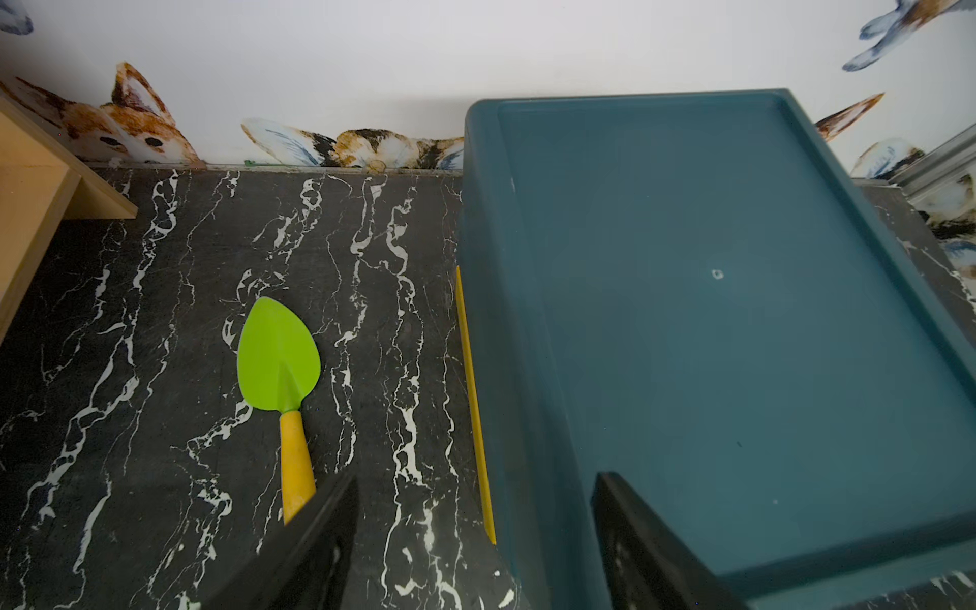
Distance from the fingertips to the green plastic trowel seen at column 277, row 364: 29.5 centimeters.
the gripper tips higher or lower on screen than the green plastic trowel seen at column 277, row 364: Lower.
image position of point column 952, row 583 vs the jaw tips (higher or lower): Lower.
